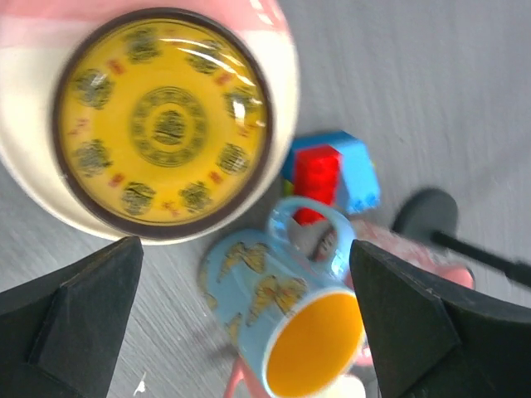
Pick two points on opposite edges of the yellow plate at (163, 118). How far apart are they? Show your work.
Real size ~ 14.5 cm
Edges: (53, 123), (270, 123)
Size in the image = 270 - 53 = 217 px
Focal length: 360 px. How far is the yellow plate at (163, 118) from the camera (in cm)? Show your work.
Depth = focal length * real size / size in the image = 360 * 14.5 / 217 = 24.1 cm
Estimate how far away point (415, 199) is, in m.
0.408
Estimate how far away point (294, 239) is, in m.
0.347
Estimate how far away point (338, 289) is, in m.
0.224
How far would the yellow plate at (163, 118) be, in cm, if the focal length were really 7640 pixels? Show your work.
Depth = focal length * real size / size in the image = 7640 * 14.5 / 217 = 510.5 cm
